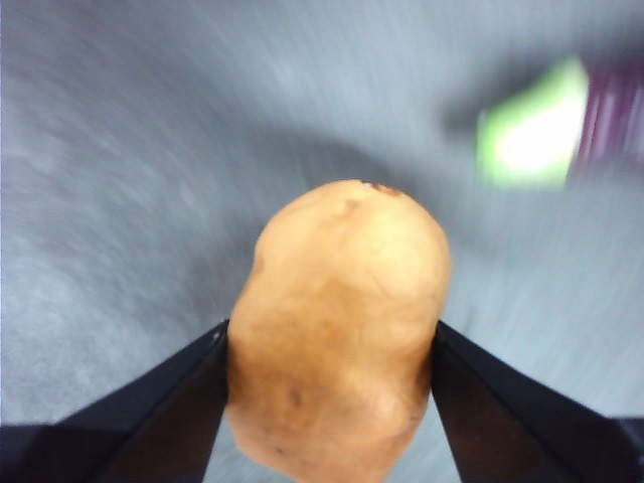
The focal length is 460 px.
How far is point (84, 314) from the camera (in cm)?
19.8
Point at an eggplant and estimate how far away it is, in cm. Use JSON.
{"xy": [543, 125], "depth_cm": 13.7}
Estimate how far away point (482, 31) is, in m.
0.161
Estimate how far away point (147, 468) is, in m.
0.082
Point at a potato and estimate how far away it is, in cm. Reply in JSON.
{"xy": [341, 326], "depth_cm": 10.4}
